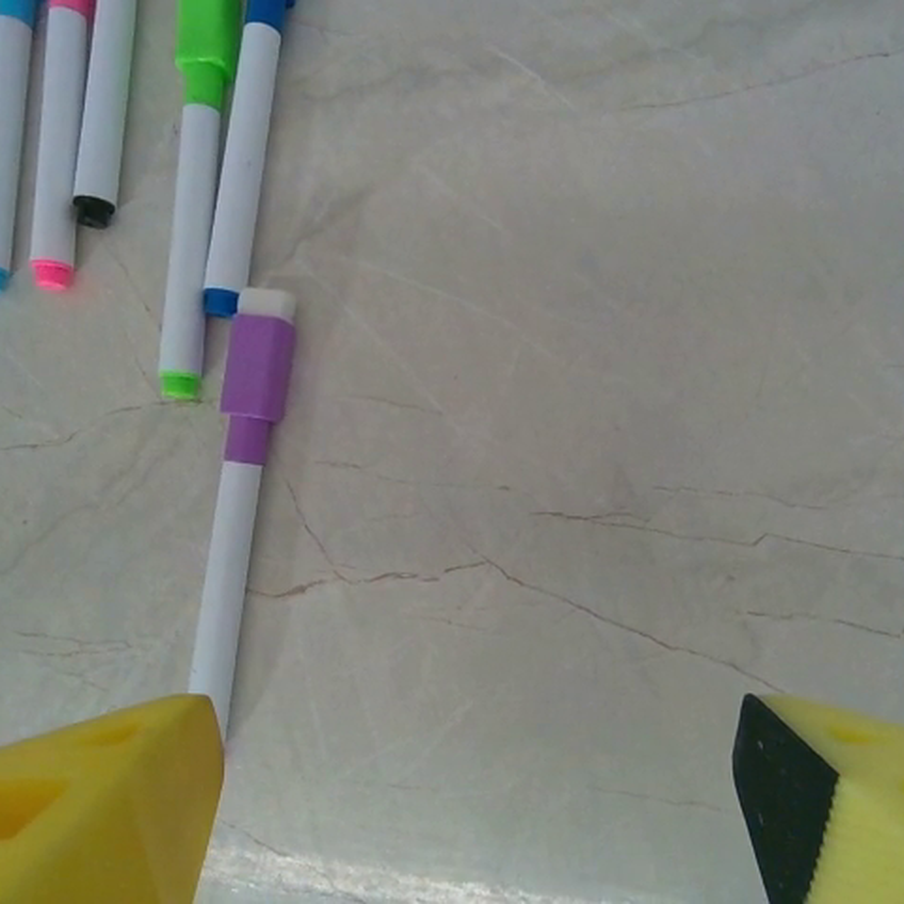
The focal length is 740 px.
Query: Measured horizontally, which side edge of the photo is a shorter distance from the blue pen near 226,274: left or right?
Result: Left
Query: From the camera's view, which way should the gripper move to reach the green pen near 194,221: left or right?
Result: Left
